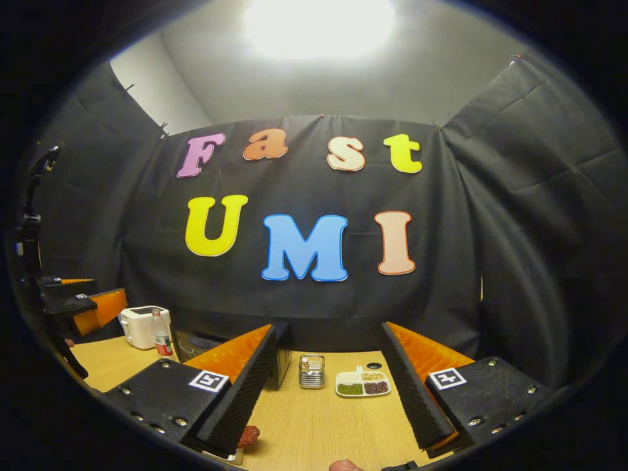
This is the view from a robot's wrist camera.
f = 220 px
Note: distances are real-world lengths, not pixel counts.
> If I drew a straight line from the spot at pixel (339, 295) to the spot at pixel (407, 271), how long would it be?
Somewhere around 11.4 inches.
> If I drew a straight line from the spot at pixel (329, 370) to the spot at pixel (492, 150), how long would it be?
Somewhere around 47.1 inches.
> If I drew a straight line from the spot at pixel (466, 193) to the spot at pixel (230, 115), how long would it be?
Somewhere around 95.8 inches.
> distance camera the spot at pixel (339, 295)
Depth: 30.3 inches.
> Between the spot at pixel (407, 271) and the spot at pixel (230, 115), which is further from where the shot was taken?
The more distant is the spot at pixel (230, 115).
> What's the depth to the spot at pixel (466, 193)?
Approximately 30.6 inches.
